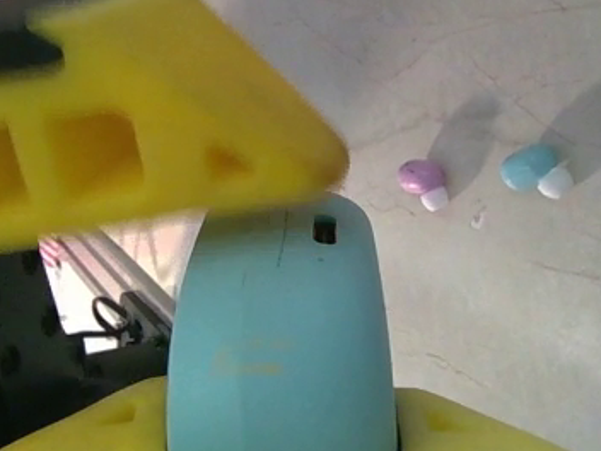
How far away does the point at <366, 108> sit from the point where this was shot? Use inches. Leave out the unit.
13.4

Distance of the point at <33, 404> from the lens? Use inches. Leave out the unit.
5.6

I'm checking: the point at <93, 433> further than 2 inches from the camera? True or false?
True.

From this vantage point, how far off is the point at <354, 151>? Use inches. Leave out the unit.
13.8

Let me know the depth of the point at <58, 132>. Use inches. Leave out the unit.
2.9

